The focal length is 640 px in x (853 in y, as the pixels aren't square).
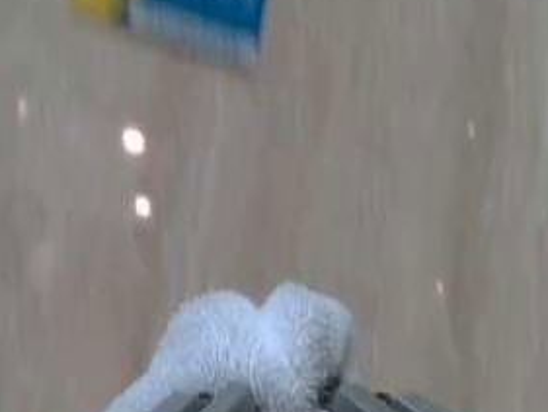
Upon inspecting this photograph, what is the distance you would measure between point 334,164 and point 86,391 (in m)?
0.185

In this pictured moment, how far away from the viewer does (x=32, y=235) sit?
1.231 feet

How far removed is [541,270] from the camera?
16.82 inches

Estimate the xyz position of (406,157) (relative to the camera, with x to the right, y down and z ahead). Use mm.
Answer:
(89, -25, 426)

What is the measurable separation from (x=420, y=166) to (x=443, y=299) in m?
0.067

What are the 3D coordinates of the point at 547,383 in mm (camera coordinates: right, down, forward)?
(175, 85, 414)

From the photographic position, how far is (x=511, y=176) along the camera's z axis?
43.7 centimetres

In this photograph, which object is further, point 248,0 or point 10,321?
point 248,0

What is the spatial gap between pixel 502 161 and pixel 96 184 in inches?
10.60

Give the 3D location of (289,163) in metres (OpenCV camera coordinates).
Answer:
(0.011, -0.021, 0.411)

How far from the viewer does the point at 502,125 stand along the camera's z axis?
44.2 centimetres

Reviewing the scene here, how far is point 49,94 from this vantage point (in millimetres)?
391

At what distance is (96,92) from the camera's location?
0.396 metres

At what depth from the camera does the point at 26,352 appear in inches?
14.35

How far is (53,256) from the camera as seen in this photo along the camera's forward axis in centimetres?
37.5

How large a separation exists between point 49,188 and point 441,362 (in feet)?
0.840

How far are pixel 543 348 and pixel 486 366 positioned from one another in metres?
0.040

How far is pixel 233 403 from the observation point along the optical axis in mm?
167

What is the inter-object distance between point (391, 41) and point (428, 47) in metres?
0.027
